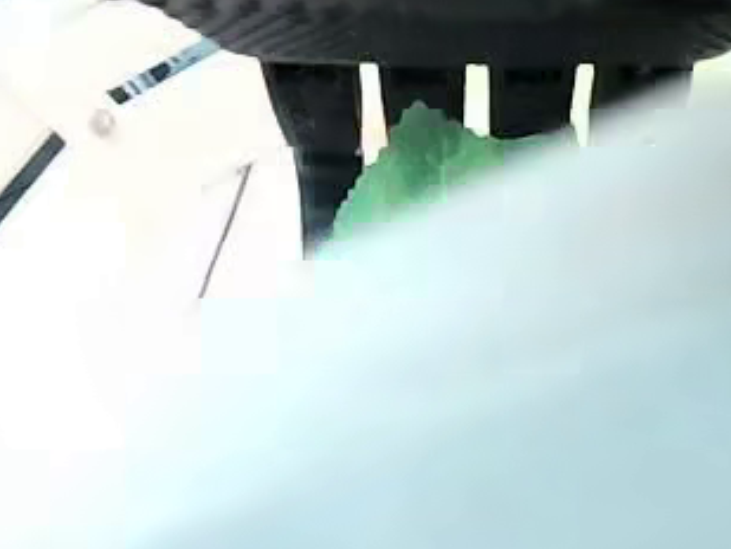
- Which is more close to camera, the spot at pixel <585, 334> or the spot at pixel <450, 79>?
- When the spot at pixel <585, 334> and the spot at pixel <450, 79> are compared by distance to the camera, the closer is the spot at pixel <585, 334>.
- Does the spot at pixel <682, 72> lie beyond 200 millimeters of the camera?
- no
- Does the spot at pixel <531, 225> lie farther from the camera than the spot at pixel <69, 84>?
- no
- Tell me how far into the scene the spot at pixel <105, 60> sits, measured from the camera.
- In this image, the depth of the spot at pixel <105, 60> is roughly 366 millimeters.
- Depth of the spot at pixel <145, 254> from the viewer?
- Judging by eye, the spot at pixel <145, 254> is 347 millimeters from the camera.
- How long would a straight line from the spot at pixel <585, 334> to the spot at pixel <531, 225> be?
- The distance of the spot at pixel <585, 334> from the spot at pixel <531, 225> is about 14 millimeters.
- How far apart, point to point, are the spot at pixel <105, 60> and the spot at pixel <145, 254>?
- Going straight from the spot at pixel <105, 60> to the spot at pixel <145, 254> covers 97 millimeters.
